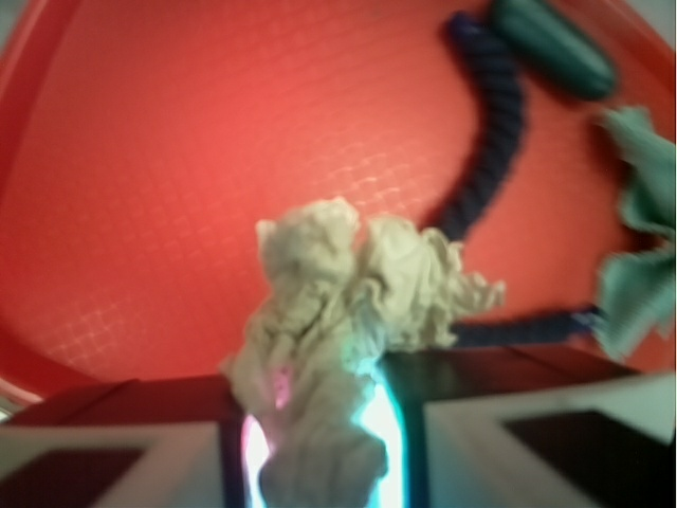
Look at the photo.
1. Tell me how far into the scene the spot at <276, 89> sits, measured from the camera.
around 146 millimetres
2. Find the depth of the spot at <120, 16>.
around 137 millimetres
3. Need depth of the spot at <577, 65> from the camera.
around 140 millimetres
4. How far does the spot at <139, 367> lie from the point of view of this shot?
around 156 millimetres
5. Depth estimate for the spot at <519, 48>, please.
around 143 millimetres
